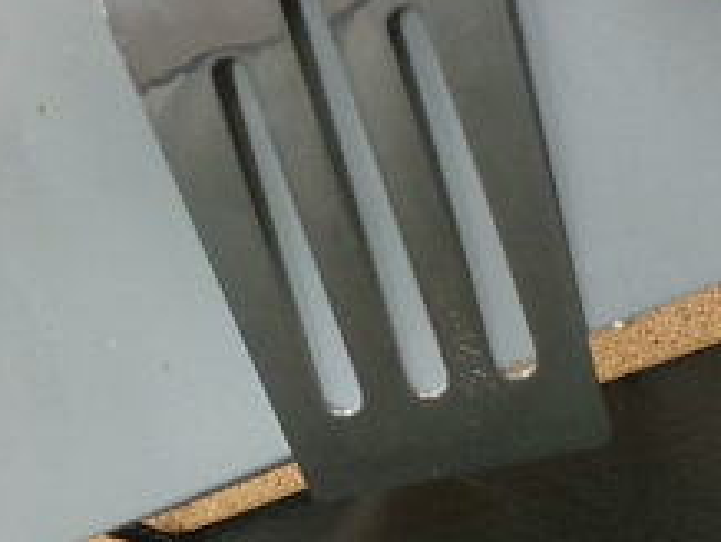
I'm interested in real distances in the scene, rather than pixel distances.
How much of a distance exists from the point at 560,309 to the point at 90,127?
0.060 m

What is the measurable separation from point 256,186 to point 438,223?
0.022 m

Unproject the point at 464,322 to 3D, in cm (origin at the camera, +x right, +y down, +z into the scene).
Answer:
(1.3, 0.6, 12.6)

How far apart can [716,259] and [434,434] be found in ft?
0.138

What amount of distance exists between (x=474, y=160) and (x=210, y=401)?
4.8 centimetres

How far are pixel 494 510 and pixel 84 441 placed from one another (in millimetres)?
244

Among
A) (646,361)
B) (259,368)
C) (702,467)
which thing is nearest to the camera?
(259,368)

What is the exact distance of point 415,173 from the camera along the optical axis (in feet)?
0.383

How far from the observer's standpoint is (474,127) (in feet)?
0.373

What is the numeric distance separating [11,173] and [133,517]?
5.2 cm

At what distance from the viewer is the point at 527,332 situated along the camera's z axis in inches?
4.96

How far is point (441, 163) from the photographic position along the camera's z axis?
11.7 centimetres

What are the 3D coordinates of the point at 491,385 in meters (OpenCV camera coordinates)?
(0.017, 0.015, 0.130)

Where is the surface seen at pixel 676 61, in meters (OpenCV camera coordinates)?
(0.034, -0.023, 0.110)

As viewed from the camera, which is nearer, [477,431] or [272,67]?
[272,67]

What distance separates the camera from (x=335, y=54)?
11.1 cm

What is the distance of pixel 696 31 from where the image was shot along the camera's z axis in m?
0.108

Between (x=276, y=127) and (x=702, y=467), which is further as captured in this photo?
(x=702, y=467)

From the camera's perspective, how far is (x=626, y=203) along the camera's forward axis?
0.117 m

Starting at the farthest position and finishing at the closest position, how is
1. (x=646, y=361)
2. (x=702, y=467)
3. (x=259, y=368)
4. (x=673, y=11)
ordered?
(x=646, y=361) → (x=702, y=467) → (x=259, y=368) → (x=673, y=11)

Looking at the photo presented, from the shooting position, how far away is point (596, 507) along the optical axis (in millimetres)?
337

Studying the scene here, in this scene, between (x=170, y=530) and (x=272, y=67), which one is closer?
(x=272, y=67)

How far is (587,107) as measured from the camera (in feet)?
0.371
